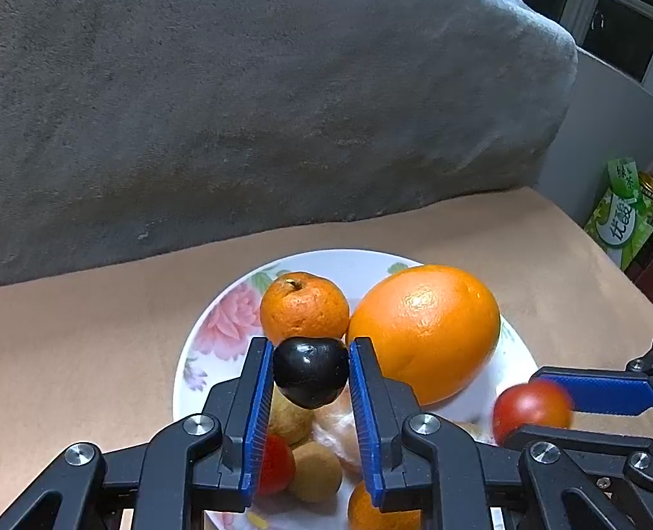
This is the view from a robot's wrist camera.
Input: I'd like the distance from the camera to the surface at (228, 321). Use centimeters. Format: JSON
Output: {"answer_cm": 18.1}
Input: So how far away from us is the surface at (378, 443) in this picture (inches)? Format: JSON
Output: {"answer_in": 3.0}
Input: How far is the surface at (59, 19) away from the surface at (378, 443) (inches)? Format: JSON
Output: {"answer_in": 7.2}
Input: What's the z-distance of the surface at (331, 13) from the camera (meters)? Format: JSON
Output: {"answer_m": 0.171}
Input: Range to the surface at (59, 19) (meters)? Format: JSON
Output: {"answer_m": 0.110}
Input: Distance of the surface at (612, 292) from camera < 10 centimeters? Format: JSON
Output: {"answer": false}
